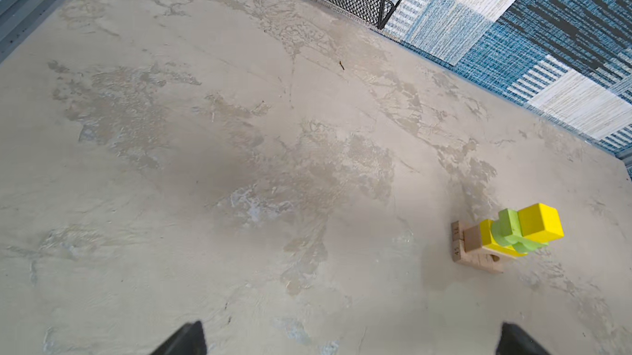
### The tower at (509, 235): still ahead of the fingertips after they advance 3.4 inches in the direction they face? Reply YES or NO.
YES.

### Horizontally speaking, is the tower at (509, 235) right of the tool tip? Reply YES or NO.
YES.

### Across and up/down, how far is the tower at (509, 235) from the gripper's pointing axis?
Right 7.3 inches / down 6.6 inches.

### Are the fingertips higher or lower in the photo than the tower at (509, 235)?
Lower.

